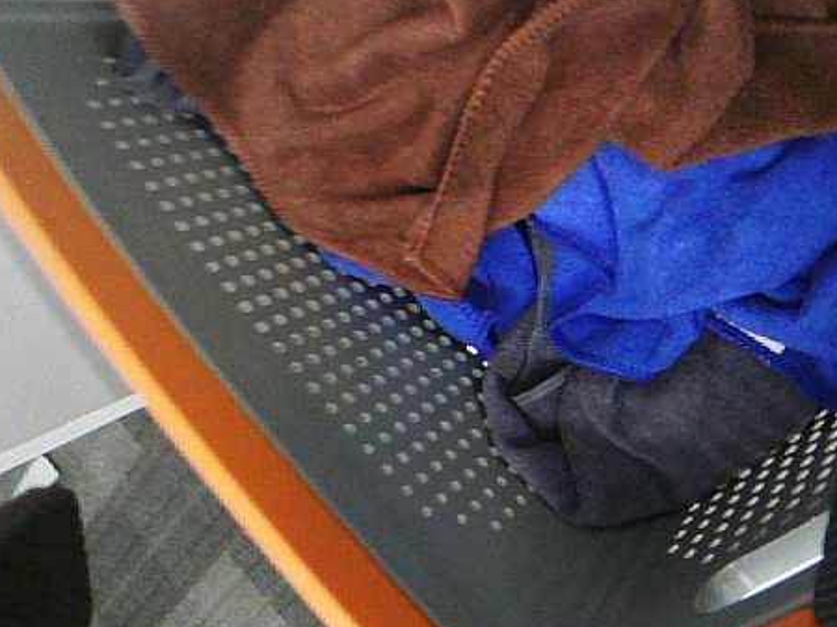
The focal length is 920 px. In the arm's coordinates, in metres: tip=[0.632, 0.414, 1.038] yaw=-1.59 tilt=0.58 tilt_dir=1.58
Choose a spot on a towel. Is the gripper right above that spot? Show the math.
Towel: pixel (423, 71)
Where the gripper would land: (824, 205)
Offset right in the image ≈ -0.146 m
Offset up in the image ≈ 0.030 m
Image right, in the arm's axes = (cos(yaw), sin(yaw)) = (cos(-1.59), sin(-1.59)) = (-0.019, -1.000)
Image up, in the arm's axes = (-sin(yaw), cos(yaw)) = (1.000, -0.019)
Move = offset right × image right + offset up × image up = -0.146 × (-0.019, -1.000) + 0.030 × (1.000, -0.019) = (0.033, 0.145) m
New position = tip + move = (0.632, 0.414) + (0.033, 0.145) = (0.665, 0.559) m
Distance to move = √(0.033² + 0.145²) = 0.149 m
Lined up (within 0.02 m)? 0.149 ≥ 0.02, so no
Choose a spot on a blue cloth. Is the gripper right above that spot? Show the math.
Blue cloth: pixel (756, 259)
Where the gripper would land: (824, 205)
Offset right in the image ≈ -0.017 m
Offset up in the image ≈ -0.019 m
Image right, in the arm's axes = (cos(yaw), sin(yaw)) = (cos(-1.59), sin(-1.59)) = (-0.019, -1.000)
Image up, in the arm's axes = (-sin(yaw), cos(yaw)) = (1.000, -0.019)
Move = offset right × image right + offset up × image up = -0.017 × (-0.019, -1.000) + (-0.019) × (1.000, -0.019) = (-0.019, 0.017) m
New position = tip + move = (0.632, 0.414) + (-0.019, 0.017) = (0.613, 0.431) m
Distance to move = √((-0.019)² + 0.017²) = 0.025 m
Lined up (within 0.02 m)? 0.025 ≥ 0.02, so no
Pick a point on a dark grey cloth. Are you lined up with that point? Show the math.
Dark grey cloth: pixel (644, 434)
Where the gripper would land: (824, 205)
Offset right in the image ≈ -0.048 m
Offset up in the image ≈ -0.097 m
Image right, in the arm's axes = (cos(yaw), sin(yaw)) = (cos(-1.59), sin(-1.59)) = (-0.019, -1.000)
Image up, in the arm's axes = (-sin(yaw), cos(yaw)) = (1.000, -0.019)
Move = offset right × image right + offset up × image up = -0.048 × (-0.019, -1.000) + (-0.097) × (1.000, -0.019) = (-0.096, 0.050) m
New position = tip + move = (0.632, 0.414) + (-0.096, 0.050) = (0.536, 0.464) m
Distance to move = √((-0.096)² + 0.050²) = 0.108 m
Lined up (within 0.02 m)? 0.108 ≥ 0.02, so no
